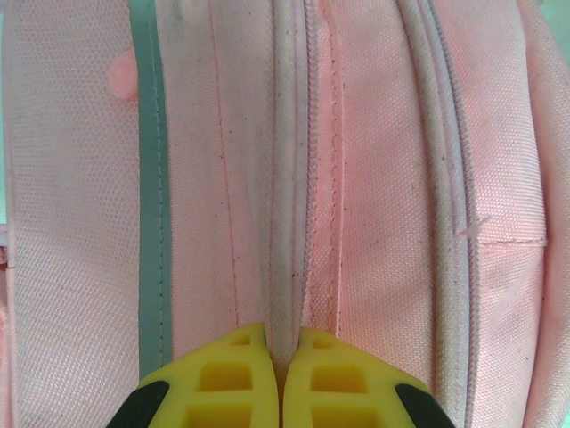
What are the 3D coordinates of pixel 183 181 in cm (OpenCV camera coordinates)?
(-2.8, -1.0, 10.4)

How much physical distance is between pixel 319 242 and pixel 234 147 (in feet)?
0.110

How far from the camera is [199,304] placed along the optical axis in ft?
0.336

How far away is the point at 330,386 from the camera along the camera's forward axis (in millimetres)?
74

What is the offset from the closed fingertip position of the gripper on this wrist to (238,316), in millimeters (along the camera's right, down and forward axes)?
(-12, -7, 4)

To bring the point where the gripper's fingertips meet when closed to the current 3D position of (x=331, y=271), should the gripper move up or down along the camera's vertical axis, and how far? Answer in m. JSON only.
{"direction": "up", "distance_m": 0.020}

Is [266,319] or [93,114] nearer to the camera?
[266,319]

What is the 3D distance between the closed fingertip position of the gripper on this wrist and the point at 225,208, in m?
0.040

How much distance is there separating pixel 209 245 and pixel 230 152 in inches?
1.07

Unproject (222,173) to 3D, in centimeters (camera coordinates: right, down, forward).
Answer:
(-1.6, -1.2, 9.7)

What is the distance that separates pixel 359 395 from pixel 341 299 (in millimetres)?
33

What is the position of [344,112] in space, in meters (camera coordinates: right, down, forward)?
(0.017, -0.027, 0.093)

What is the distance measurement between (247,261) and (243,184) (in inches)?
0.80

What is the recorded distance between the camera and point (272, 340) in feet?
0.263

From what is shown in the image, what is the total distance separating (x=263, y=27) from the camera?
0.265 ft

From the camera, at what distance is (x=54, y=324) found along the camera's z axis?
0.115 m

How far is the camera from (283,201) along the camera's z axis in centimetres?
7.4

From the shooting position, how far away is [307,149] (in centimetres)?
7.4

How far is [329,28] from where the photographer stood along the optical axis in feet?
0.284

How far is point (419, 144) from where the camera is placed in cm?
9.6

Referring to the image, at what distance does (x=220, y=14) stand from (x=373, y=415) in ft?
0.324

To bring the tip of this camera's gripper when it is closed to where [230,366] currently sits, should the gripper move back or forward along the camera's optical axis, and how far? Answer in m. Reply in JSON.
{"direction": "back", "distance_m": 0.022}

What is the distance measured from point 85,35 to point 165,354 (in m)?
0.104

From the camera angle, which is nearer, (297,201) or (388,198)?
(297,201)
